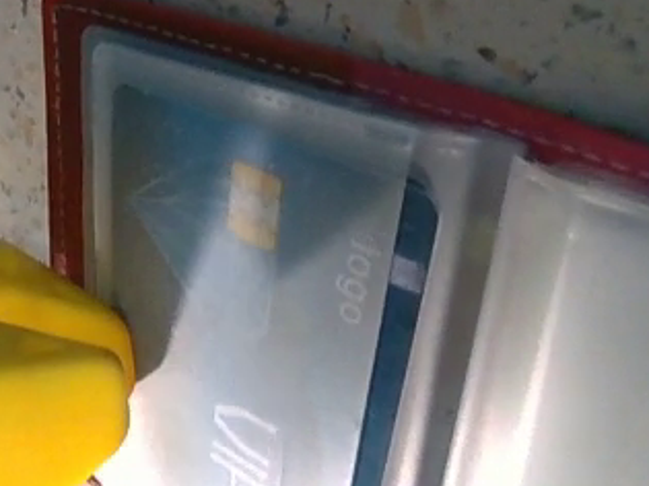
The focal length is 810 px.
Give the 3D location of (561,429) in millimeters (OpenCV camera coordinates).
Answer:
(27, 21, 96)

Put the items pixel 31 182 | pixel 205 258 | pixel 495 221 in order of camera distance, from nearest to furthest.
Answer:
pixel 495 221 → pixel 205 258 → pixel 31 182

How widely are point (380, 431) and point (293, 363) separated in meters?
0.01

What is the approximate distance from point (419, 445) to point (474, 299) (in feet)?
0.07

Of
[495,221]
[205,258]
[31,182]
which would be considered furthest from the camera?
[31,182]

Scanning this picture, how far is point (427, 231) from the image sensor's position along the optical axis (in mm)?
96

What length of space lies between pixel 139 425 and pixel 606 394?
86 millimetres

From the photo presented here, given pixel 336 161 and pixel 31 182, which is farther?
pixel 31 182

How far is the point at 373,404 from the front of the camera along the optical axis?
4.26 inches

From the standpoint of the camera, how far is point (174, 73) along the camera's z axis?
0.11 meters

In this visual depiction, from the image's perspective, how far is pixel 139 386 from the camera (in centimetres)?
14.1

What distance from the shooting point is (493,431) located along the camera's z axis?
3.94 inches

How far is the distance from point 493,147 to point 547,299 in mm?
18

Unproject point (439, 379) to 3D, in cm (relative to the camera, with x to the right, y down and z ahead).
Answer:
(1.4, 1.7, 10.1)

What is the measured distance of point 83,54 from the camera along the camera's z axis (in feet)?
0.42

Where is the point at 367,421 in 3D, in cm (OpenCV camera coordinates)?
(0.6, 2.4, 11.0)

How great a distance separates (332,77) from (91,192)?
0.05m

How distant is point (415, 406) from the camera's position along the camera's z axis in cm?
10.4

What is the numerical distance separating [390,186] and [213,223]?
0.03m

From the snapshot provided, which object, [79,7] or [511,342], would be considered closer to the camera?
[511,342]

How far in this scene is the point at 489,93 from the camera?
0.09 m

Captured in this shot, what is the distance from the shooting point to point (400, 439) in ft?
0.35

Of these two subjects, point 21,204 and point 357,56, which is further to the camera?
point 21,204
